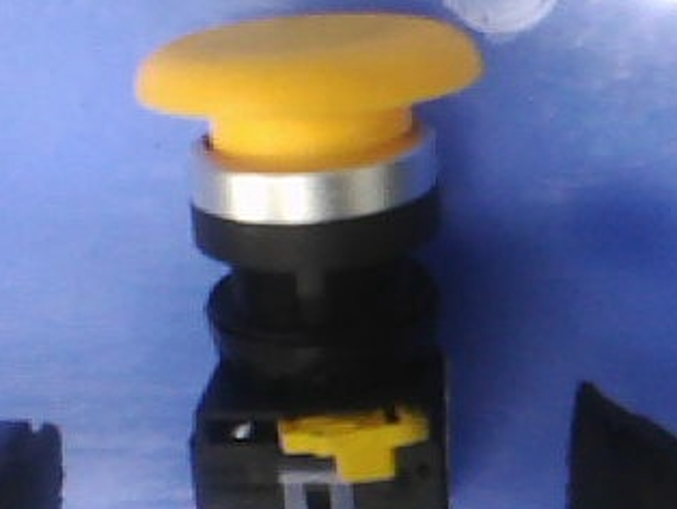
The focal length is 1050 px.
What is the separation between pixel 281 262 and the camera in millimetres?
112

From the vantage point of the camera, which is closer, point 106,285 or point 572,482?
point 572,482

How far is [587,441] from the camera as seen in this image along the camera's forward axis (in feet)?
0.38

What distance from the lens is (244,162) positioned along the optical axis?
112 millimetres

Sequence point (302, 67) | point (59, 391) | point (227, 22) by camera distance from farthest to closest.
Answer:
point (59, 391) > point (227, 22) > point (302, 67)

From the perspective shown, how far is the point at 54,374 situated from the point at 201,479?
0.170ft

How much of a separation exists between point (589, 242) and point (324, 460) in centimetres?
5.1

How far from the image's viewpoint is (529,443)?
0.501 feet

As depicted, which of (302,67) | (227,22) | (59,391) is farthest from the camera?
(59,391)

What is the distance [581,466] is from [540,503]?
0.127ft

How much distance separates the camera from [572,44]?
0.14 m

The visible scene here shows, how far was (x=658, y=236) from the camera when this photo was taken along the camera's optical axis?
0.466 feet

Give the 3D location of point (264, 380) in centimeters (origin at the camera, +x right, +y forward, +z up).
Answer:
(-0.8, 11.9, -1.4)

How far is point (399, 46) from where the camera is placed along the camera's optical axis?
4.54 inches

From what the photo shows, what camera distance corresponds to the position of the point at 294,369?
116 mm

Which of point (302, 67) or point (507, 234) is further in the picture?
point (507, 234)

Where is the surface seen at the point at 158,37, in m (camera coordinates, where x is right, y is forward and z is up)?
(-0.024, 0.142, 0.029)

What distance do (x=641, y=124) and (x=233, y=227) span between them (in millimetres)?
59

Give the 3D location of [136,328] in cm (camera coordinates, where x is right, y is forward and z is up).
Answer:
(-3.0, 15.8, -1.1)

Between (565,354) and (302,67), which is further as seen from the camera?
(565,354)

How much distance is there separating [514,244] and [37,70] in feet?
0.23

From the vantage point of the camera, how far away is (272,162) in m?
0.11

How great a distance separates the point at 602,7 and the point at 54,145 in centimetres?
7.7
